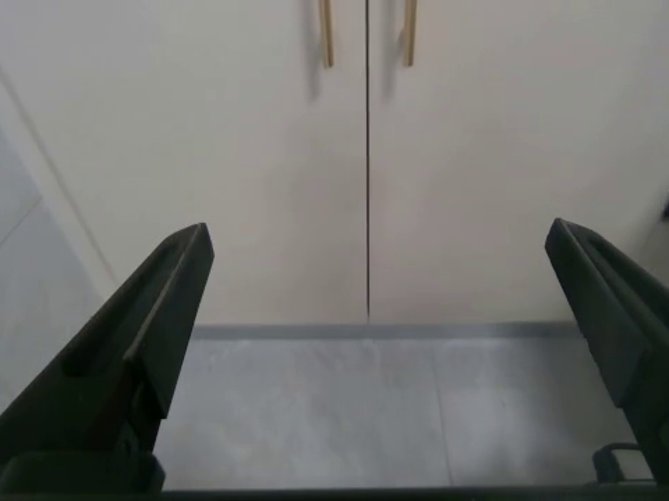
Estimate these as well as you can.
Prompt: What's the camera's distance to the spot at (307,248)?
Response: 67.6 cm

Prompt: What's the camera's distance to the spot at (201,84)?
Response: 49.8 cm

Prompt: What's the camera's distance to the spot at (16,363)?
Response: 57.4 cm

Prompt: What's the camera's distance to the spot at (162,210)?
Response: 62.9 cm

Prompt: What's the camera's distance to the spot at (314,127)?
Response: 53.1 cm

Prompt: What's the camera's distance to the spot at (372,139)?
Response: 54.1 cm

